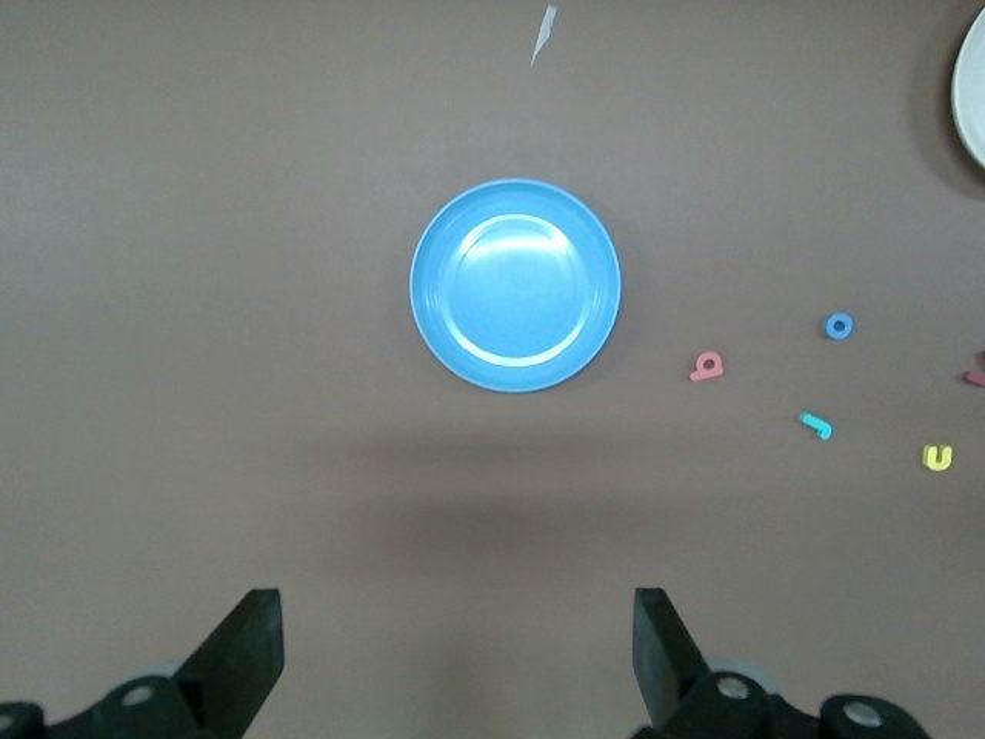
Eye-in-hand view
- What lateral and vertical jog brings the TCP onto the line toward the blue plate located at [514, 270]? Report lengths in centimetres.
- The lateral and vertical move bringing the gripper in line with the blue plate is 2.6 centimeters right and 12.8 centimeters up.
- How far is it, along the gripper's heading, from the fingertips to the blue plate? Report lengths in centimetres.
- Along the tool axis, the blue plate sits beyond the tool tip by 42.4 centimeters.
